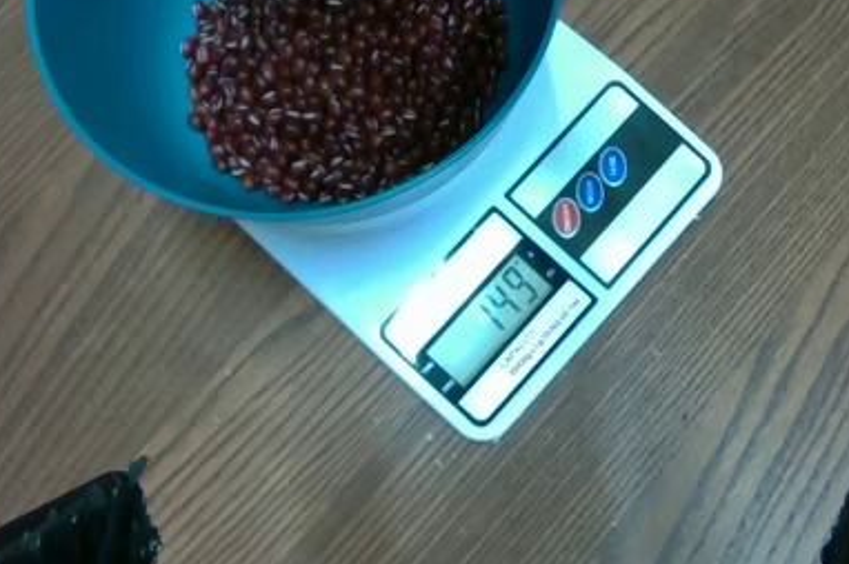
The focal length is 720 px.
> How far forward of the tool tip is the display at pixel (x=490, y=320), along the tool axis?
6.8 inches
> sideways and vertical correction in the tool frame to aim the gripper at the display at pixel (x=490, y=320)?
0.2 inches to the left, then 2.9 inches down
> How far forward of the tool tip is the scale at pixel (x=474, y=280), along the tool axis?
7.1 inches
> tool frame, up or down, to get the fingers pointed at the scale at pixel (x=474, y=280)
Down
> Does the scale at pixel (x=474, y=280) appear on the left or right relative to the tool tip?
Left
